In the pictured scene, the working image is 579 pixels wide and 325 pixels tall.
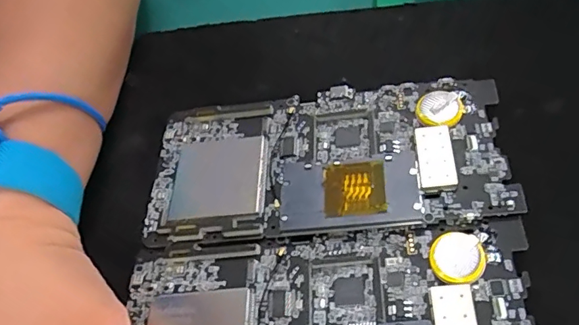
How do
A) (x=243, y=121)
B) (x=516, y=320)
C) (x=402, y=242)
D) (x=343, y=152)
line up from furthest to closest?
(x=243, y=121) → (x=343, y=152) → (x=402, y=242) → (x=516, y=320)

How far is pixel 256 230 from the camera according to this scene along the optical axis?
0.201 metres

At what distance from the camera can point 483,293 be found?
16.8 cm

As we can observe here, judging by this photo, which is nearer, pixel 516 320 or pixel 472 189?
pixel 516 320

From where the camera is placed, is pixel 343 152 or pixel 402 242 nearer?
pixel 402 242

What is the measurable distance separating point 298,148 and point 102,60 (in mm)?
112

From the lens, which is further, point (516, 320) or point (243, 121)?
point (243, 121)

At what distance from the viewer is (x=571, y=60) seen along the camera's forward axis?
0.703 ft

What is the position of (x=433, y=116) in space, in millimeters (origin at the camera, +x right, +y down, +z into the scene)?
(63, -20, 208)

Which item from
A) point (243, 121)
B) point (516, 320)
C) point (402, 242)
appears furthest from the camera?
point (243, 121)

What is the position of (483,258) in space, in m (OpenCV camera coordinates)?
(0.072, 0.036, 0.174)

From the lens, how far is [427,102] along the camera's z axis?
0.694 feet

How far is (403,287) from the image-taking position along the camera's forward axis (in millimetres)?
177

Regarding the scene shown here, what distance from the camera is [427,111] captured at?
8.27 inches

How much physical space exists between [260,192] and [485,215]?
0.304 ft

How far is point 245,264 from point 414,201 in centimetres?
7.3

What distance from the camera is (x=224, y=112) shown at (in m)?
0.239

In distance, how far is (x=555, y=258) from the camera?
7.10 inches

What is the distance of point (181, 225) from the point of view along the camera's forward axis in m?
0.208

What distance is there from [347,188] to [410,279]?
0.147ft

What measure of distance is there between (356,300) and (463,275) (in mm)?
41

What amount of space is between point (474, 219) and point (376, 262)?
0.137 feet

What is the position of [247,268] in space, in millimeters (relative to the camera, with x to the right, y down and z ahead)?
(-17, 42, 197)
